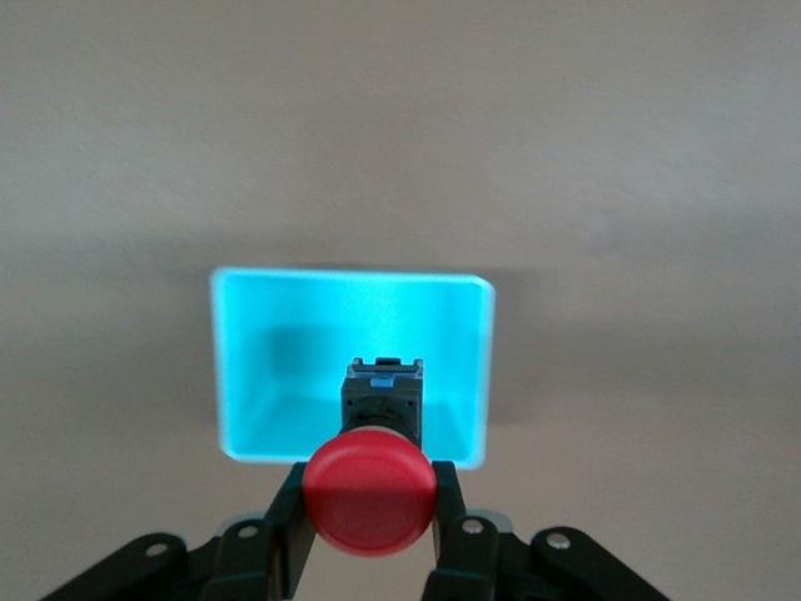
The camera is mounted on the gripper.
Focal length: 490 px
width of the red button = 0.037 m
